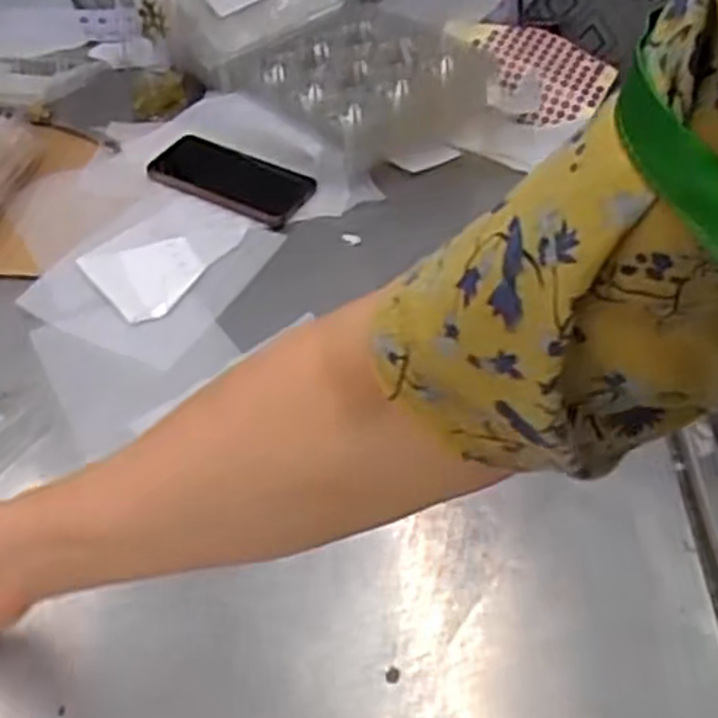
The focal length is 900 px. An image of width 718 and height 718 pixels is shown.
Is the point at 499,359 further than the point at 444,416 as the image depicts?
No

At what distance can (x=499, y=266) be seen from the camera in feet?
0.947

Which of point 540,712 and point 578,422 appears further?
point 540,712

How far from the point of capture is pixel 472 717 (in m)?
0.533

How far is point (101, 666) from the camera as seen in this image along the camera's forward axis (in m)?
0.537

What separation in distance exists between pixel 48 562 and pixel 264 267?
39.3 cm

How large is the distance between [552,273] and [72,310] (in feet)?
1.833

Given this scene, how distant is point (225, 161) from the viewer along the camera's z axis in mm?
896

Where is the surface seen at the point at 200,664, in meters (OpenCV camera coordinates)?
(-0.097, 0.180, 0.545)

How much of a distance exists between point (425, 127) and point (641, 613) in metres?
0.504

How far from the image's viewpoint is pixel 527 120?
937 mm

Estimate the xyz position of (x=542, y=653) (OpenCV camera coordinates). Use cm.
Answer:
(10.3, 16.9, 56.2)

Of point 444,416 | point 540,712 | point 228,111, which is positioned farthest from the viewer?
point 228,111

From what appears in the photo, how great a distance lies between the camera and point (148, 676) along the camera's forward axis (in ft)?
1.758

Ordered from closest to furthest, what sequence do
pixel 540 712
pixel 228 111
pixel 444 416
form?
pixel 444 416, pixel 540 712, pixel 228 111

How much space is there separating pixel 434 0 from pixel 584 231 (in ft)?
2.738

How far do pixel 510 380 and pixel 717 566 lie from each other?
0.370 m

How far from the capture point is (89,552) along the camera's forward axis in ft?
1.446

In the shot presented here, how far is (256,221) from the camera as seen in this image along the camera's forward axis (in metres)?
0.834

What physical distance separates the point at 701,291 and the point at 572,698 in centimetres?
36.2

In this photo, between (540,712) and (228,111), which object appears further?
(228,111)

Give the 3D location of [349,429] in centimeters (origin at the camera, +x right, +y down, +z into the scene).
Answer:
(-0.5, 2.7, 36.4)

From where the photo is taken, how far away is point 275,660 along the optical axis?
54.8cm
